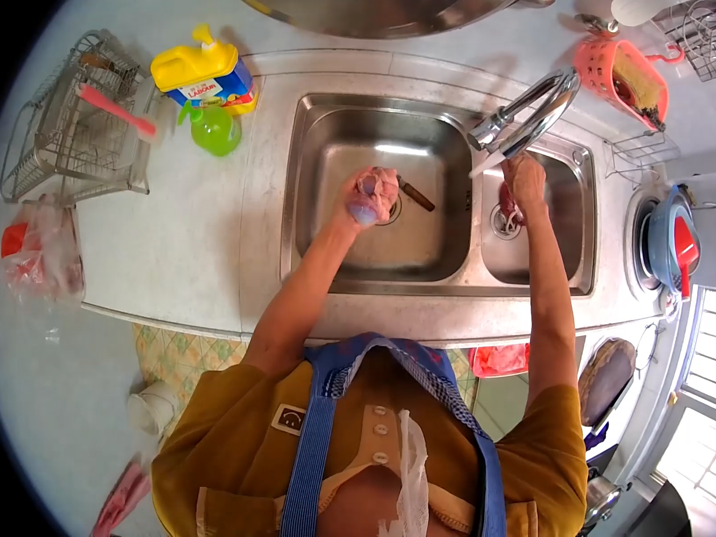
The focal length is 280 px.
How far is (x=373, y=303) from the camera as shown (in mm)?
508

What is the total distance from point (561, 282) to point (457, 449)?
0.27 meters

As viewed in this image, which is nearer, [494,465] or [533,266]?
[494,465]

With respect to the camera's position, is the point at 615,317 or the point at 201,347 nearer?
the point at 615,317

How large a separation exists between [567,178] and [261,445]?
97.8 cm

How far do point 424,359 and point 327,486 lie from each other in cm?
22.4

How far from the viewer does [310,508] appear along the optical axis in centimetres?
12.9

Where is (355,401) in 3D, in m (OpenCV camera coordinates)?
(-0.005, 0.126, 0.242)

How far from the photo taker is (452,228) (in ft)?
2.18

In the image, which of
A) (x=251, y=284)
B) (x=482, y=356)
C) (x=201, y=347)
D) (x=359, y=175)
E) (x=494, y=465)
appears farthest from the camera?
(x=201, y=347)

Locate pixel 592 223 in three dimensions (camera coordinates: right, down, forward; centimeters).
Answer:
(61.2, -12.1, 52.3)

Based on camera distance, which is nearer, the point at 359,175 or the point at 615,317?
the point at 359,175

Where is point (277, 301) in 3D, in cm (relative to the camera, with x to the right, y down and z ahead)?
(-11.3, 4.6, 37.4)

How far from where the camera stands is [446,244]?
67.8cm

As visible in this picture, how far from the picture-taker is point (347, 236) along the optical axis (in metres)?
0.41

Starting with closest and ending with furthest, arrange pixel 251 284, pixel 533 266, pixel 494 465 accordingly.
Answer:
pixel 494 465 → pixel 533 266 → pixel 251 284

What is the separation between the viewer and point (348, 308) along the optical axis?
0.51 meters

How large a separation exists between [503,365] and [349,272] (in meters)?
0.51

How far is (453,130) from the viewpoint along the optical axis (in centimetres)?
53.2

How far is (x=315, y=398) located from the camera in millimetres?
226

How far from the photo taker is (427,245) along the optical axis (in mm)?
696

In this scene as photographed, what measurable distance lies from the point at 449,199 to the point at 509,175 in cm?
27.7

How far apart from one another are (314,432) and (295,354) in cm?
15.8
